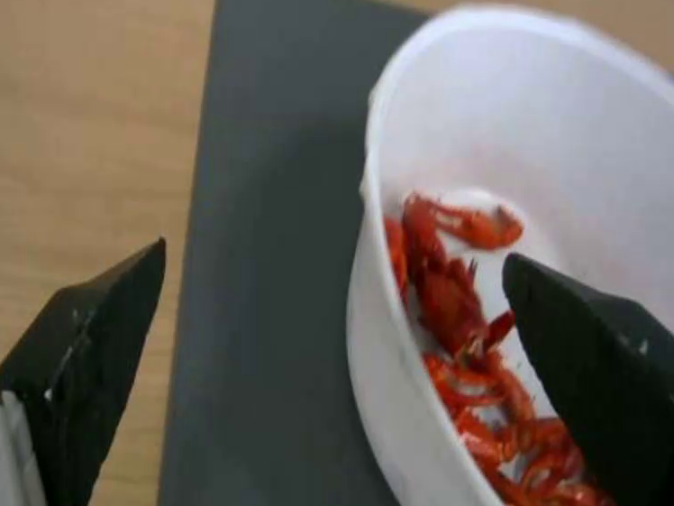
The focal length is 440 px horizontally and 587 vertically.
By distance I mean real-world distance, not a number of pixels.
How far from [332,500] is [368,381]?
66mm

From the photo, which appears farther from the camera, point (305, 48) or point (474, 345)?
point (305, 48)

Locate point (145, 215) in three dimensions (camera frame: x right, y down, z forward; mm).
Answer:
(-120, -18, 264)

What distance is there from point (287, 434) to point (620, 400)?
0.560 feet

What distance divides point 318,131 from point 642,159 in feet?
0.663

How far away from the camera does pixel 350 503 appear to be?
0.735 feet

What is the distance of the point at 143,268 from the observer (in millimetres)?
114

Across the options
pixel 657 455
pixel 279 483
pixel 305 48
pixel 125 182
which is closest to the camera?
pixel 657 455

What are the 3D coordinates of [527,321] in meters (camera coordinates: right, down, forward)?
(0.050, 0.013, 0.119)

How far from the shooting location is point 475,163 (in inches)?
11.25

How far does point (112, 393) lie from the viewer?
0.319 feet

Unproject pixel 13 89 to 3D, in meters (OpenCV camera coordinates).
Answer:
(-0.218, -0.083, 0.276)

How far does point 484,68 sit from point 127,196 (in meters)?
0.222

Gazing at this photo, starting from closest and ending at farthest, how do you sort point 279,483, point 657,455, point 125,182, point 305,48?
1. point 657,455
2. point 279,483
3. point 125,182
4. point 305,48

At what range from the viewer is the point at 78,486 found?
0.271ft

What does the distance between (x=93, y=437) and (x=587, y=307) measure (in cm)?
10.8

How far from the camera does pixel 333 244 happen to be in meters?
0.292

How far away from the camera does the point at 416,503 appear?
0.176 metres

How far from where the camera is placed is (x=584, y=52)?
10.23 inches

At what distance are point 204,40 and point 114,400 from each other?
297 mm

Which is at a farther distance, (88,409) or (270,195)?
(270,195)

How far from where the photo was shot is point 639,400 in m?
0.084
